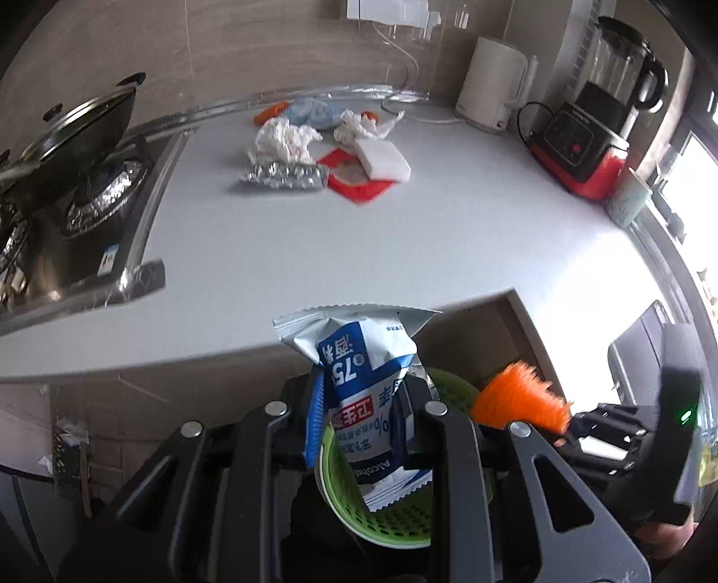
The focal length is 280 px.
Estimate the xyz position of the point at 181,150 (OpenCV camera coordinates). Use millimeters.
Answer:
(-326, -270, 397)

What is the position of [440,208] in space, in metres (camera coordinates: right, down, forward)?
(0.114, -0.112, 0.341)

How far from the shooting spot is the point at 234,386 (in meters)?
0.314

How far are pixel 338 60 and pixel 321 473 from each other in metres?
0.787

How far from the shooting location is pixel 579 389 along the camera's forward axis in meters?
0.215

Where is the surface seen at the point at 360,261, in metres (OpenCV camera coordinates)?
(0.006, -0.032, 0.279)

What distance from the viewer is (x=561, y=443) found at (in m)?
0.130

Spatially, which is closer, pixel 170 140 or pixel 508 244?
pixel 508 244

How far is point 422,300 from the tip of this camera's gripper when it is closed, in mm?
148

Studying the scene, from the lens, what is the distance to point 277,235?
0.952 ft

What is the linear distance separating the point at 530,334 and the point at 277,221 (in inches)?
12.36

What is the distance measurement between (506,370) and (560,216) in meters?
0.383

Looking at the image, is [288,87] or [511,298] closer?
[511,298]

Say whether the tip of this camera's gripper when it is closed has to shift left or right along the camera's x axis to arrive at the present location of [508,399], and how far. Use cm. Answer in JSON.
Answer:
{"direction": "right", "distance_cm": 11.1}

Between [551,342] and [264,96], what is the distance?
28.25 inches

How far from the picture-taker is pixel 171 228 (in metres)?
0.287

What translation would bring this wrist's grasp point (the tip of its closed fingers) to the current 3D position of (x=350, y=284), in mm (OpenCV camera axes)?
(-4, -43, 133)

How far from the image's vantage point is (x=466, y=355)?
0.408 m

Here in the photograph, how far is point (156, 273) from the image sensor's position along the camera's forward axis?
0.819ft

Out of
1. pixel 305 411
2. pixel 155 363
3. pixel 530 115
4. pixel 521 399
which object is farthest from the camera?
pixel 530 115

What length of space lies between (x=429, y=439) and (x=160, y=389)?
0.342m

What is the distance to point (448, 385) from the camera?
0.383 meters

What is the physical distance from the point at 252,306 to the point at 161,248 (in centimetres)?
15.5

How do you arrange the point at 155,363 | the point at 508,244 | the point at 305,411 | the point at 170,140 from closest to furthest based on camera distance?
the point at 305,411 → the point at 155,363 → the point at 508,244 → the point at 170,140

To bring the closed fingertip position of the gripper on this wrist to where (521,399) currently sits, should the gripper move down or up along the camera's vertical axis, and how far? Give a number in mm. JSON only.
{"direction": "down", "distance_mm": 41}

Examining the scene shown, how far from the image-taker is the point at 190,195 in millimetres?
323

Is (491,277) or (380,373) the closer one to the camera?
(380,373)
